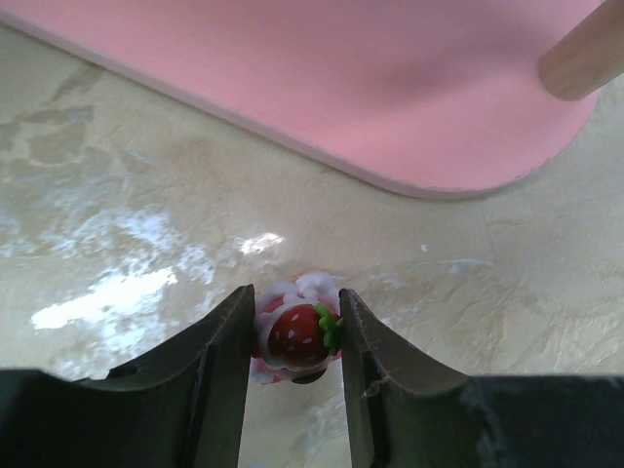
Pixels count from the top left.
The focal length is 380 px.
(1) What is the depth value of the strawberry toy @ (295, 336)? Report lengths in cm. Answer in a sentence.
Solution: The estimated depth of the strawberry toy @ (295, 336) from the camera is 12.6cm.
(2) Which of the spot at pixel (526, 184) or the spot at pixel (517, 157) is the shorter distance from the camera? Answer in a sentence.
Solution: Depth-wise, of the spot at pixel (526, 184) and the spot at pixel (517, 157), the nearer is the spot at pixel (517, 157).
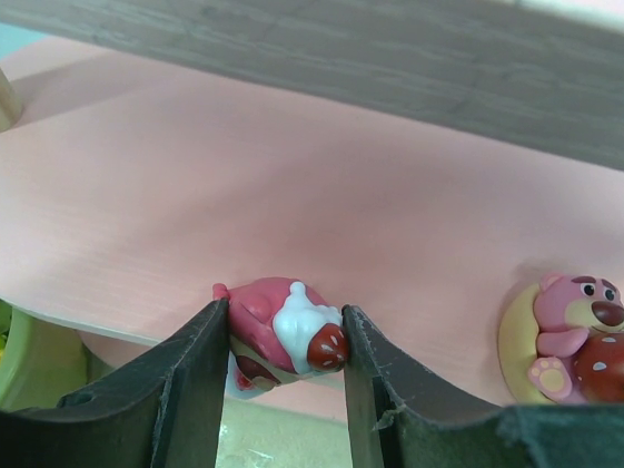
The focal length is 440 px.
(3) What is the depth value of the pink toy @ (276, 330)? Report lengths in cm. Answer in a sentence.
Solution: The estimated depth of the pink toy @ (276, 330) from the camera is 12.1cm.
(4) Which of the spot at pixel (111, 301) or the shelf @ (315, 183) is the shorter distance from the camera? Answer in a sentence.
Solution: Depth-wise, of the spot at pixel (111, 301) and the shelf @ (315, 183), the nearer is the spot at pixel (111, 301).
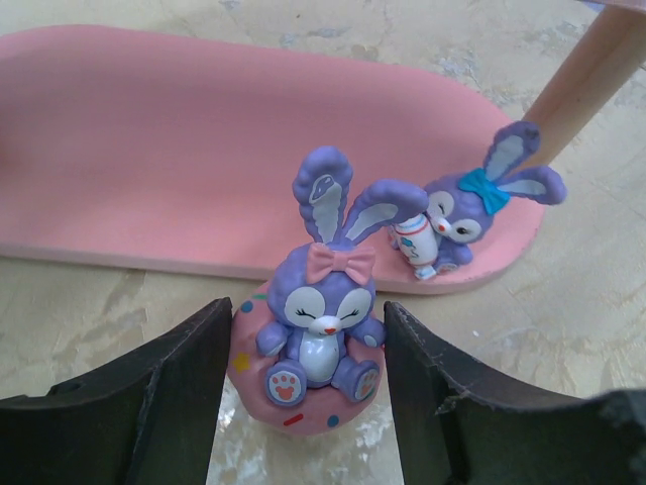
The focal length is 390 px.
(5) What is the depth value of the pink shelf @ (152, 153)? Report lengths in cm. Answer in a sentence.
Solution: The estimated depth of the pink shelf @ (152, 153) from the camera is 23.1cm.
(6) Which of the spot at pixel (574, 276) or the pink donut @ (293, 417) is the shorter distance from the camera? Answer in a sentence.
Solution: Depth-wise, of the spot at pixel (574, 276) and the pink donut @ (293, 417), the nearer is the pink donut @ (293, 417).
